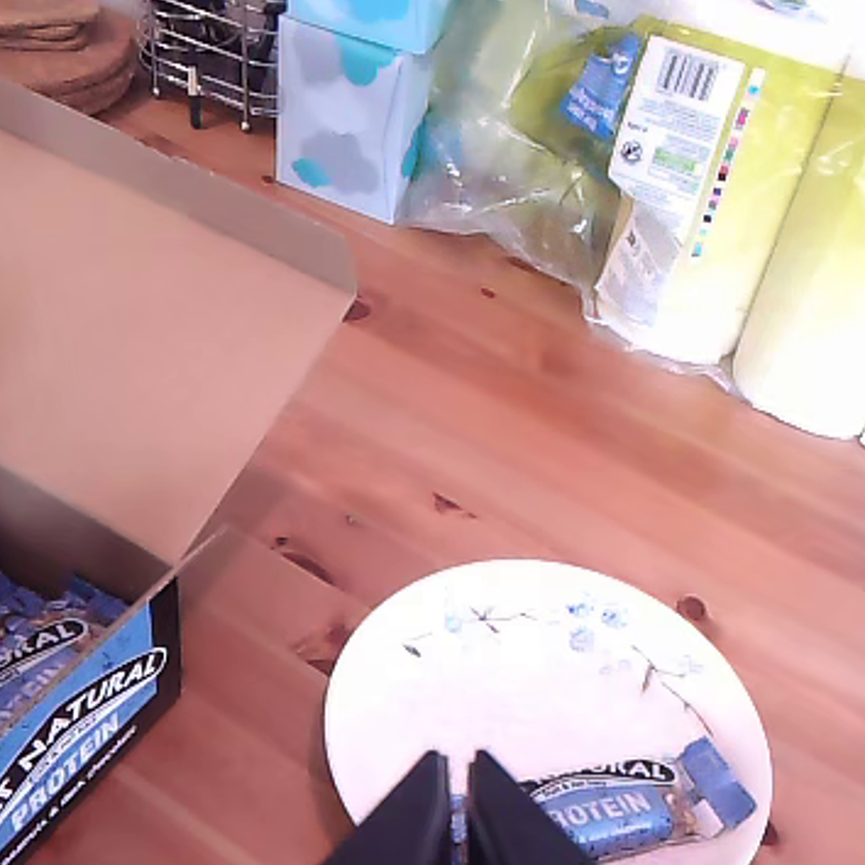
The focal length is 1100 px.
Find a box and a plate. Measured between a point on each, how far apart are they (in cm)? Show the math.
Box: at (355, 96), depth ≈ 75.3 cm
Plate: at (538, 663), depth ≈ 53.3 cm
Difference in the image plane ≈ 37.8 cm
Depth difference = 75.3 - 53.3 = 22.0 cm
Total distance = √(difference in the image plane² + depth difference²) = √(37.8² + 22.0²) = 43.7 cm
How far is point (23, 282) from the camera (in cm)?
48.8
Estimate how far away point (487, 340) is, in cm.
72.7
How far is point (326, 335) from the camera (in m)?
0.47
